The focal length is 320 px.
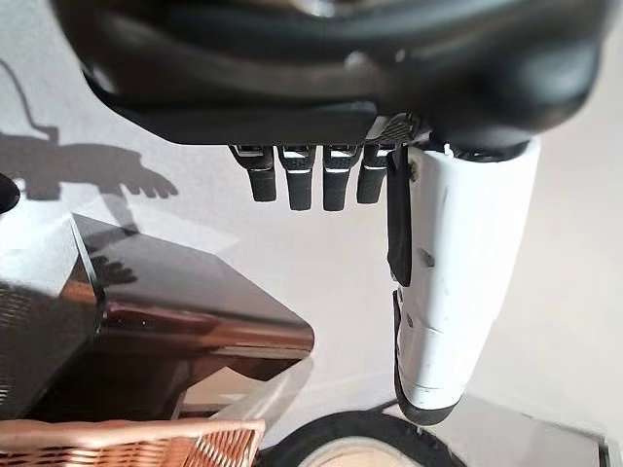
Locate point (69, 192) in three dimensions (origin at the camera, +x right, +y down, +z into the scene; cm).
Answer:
(-41.3, -6.2, 51.9)

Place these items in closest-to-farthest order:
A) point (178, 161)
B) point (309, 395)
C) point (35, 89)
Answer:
point (35, 89), point (178, 161), point (309, 395)

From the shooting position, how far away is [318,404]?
1.020m

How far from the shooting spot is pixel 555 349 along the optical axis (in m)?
1.193

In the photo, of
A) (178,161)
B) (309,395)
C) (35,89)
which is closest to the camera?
(35,89)

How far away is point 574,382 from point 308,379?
1.014 metres

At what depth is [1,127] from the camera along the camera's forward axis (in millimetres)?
456

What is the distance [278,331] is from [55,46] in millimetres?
562

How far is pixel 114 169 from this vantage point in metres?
0.562

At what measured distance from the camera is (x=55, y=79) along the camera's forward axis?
19.47 inches

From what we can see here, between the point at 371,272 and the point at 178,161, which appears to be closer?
the point at 178,161

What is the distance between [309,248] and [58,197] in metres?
0.584

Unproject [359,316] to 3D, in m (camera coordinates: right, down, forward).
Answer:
(0.146, 0.319, 1.146)

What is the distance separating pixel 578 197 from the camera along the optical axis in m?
1.152

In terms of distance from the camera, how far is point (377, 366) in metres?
1.266

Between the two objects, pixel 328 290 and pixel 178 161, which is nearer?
pixel 178 161

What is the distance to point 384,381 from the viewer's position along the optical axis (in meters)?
1.323

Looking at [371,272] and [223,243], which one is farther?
[371,272]

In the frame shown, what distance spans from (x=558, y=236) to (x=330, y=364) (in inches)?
38.21

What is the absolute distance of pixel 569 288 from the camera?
1.172 metres

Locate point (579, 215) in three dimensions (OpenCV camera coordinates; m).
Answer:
(0.958, -0.052, 1.154)

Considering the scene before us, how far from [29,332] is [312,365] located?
0.709 meters
